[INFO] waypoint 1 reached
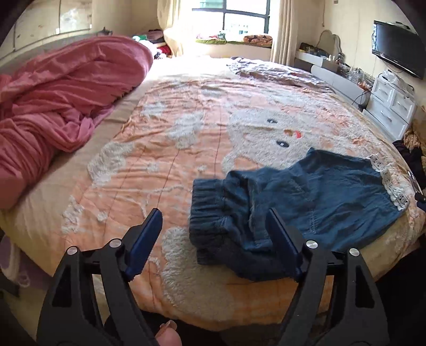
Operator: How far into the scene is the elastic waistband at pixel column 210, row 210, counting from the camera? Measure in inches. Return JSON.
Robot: {"estimate_in": 6.7}
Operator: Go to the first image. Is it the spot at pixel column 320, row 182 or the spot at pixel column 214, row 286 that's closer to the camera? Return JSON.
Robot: {"estimate": "spot at pixel column 214, row 286"}
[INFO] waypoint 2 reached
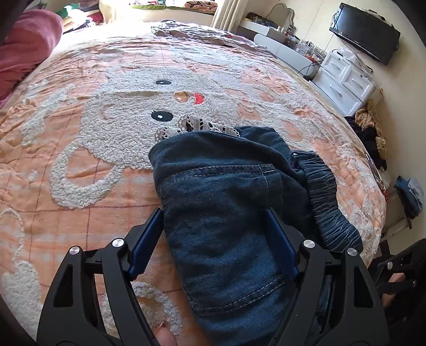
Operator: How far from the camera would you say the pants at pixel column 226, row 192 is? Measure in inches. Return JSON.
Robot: {"estimate_in": 4.2}
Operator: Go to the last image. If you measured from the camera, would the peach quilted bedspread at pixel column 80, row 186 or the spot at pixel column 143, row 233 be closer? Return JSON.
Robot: {"estimate": "spot at pixel column 143, row 233"}
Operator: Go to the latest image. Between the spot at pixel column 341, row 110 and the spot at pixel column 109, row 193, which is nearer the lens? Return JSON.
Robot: {"estimate": "spot at pixel column 109, row 193"}
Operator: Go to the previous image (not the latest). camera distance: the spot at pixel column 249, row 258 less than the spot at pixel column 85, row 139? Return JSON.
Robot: {"estimate": true}
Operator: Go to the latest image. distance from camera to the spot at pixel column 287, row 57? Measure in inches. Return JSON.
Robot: {"estimate_in": 52.8}
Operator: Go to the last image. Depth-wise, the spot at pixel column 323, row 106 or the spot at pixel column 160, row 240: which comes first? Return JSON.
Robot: {"estimate": "spot at pixel column 160, row 240"}
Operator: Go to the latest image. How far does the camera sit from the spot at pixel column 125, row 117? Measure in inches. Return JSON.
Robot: {"estimate_in": 7.7}
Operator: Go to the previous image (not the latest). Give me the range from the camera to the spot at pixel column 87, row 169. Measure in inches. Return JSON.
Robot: {"estimate_in": 10.3}
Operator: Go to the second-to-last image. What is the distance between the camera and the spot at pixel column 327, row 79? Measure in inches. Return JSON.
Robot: {"estimate_in": 58.6}
